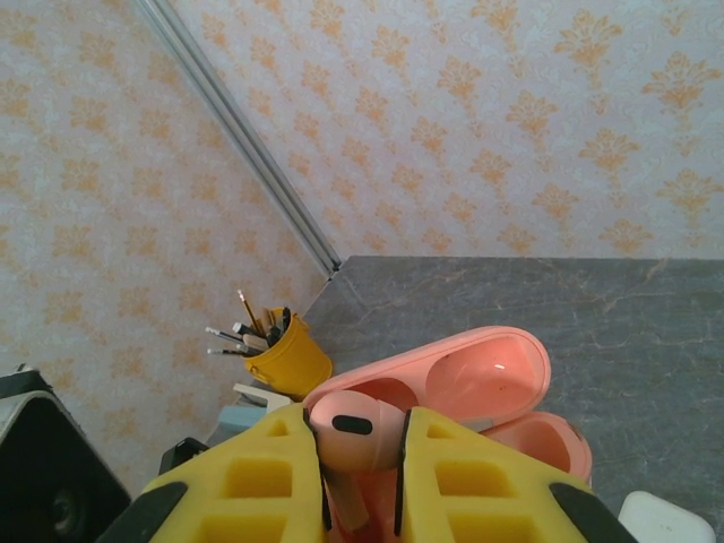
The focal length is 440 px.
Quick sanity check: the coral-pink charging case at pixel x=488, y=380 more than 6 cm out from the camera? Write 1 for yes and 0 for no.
1
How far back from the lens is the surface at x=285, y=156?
81.4 cm, roughly.
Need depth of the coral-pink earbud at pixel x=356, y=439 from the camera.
8.2 cm from the camera.
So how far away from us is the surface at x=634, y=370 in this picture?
Roughly 45.7 cm.
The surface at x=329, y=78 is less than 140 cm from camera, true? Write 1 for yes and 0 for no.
1
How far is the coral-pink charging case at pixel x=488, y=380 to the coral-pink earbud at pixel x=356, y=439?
Straight line: 4.0 cm.
